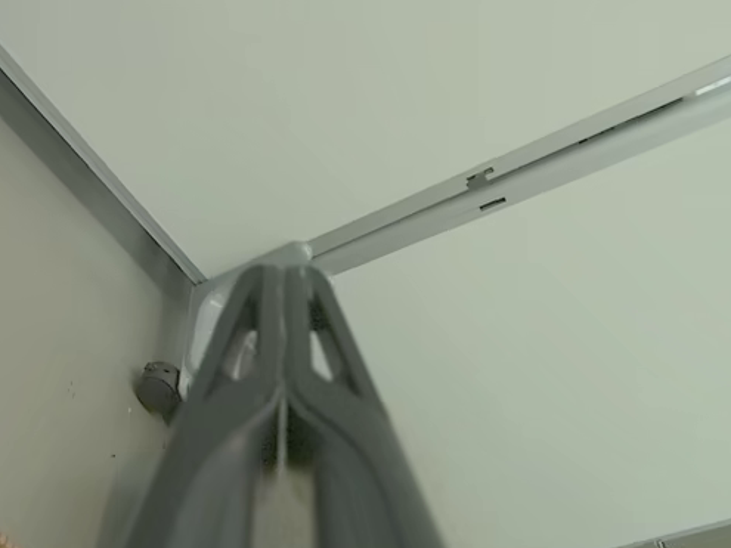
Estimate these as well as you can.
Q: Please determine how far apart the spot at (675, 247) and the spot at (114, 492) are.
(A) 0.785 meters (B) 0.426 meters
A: (A)
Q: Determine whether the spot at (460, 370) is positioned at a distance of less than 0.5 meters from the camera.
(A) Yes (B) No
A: (B)
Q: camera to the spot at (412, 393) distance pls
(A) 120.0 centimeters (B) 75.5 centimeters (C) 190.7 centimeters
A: (A)
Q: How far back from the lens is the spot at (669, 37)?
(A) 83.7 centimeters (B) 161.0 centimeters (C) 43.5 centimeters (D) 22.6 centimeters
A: (A)
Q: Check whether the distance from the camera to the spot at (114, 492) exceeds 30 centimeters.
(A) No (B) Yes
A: (B)
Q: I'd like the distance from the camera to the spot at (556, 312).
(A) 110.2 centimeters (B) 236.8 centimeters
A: (A)
